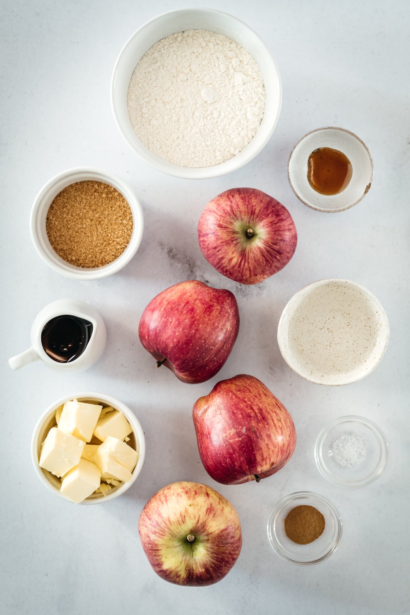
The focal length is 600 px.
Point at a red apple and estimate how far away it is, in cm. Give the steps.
Pixel: (242, 432)
Edge pixels: (226, 380), (258, 482)
Size in the image = sqrt((258 - 226)^2 + (482 - 380)^2) = 107 px
True size ≈ 8.4 cm
Distance = focal length * true size / size in the image = 600 * 8.4 / 107 = 47.1 cm
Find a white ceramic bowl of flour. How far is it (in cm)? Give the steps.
Pixel: (181, 26)
Edge pixels: (128, 40), (272, 132)
Size in the image = sqrt((272 - 128)^2 + (132 - 40)^2) = 171 px
True size ≈ 13.9 cm
Distance = focal length * true size / size in the image = 600 * 13.9 / 171 = 48.8 cm
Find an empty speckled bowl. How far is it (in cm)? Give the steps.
Pixel: (333, 331)
Edge pixels: (278, 340), (387, 324)
Size in the image = sqrt((387 - 278)^2 + (340 - 324)^2) = 110 px
True size ≈ 9.6 cm
Distance = focal length * true size / size in the image = 600 * 9.6 / 110 = 52.4 cm
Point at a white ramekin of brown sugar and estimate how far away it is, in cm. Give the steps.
Pixel: (86, 223)
Edge pixels: (32, 205), (139, 242)
Size in the image = sqrt((139 - 32)^2 + (242 - 205)^2) = 113 px
True size ≈ 9.5 cm
Distance = focal length * true size / size in the image = 600 * 9.5 / 113 = 50.4 cm
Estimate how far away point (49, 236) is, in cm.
50.1
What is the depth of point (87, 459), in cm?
48.8
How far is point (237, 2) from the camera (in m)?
0.527
